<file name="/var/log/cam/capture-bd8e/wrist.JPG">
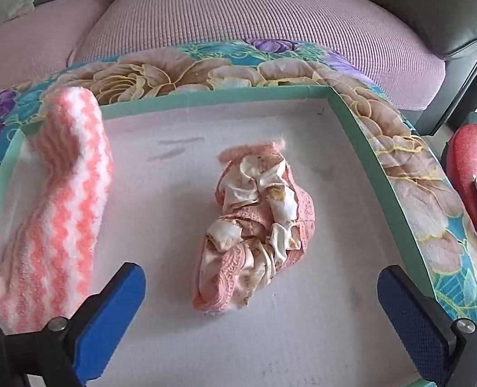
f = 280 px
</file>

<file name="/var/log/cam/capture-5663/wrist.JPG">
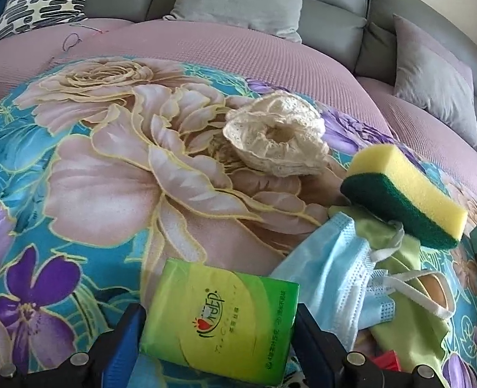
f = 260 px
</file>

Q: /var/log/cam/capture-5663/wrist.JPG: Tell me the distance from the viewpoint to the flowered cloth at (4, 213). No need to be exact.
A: 0.13 m.
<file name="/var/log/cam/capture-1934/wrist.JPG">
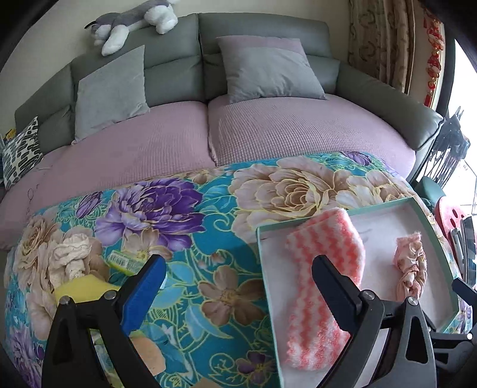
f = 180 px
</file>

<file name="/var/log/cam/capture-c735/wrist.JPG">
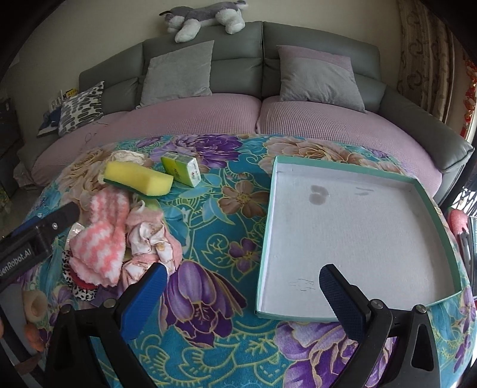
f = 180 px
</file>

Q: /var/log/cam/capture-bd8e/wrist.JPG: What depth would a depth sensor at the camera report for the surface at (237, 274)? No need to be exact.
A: 0.14 m.
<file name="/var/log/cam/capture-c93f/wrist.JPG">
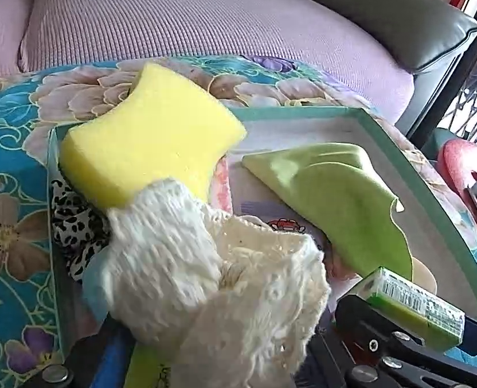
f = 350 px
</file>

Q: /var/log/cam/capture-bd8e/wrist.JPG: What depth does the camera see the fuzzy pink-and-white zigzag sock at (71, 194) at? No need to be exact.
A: 0.15 m.
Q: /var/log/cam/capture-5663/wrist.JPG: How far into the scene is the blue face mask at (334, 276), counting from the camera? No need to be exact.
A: 0.12 m.
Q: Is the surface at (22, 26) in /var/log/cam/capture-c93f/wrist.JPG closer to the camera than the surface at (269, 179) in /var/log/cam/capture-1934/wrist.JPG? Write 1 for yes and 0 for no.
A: 0
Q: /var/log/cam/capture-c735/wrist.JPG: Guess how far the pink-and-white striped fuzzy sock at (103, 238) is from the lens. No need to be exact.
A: 0.15 m.
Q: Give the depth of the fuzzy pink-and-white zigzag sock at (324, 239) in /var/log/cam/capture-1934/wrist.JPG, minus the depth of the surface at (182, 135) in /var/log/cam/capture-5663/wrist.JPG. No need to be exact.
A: -0.05 m.
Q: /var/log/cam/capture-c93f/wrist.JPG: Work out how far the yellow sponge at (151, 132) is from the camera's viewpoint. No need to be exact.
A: 0.17 m.
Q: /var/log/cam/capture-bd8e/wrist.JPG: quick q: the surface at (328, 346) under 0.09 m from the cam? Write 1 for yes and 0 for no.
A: 0
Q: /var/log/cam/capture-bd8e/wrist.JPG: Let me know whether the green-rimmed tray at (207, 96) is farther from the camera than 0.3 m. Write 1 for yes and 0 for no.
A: 0
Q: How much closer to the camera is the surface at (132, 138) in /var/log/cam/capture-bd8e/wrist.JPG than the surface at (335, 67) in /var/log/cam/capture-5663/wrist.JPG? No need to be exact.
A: 0.38 m.
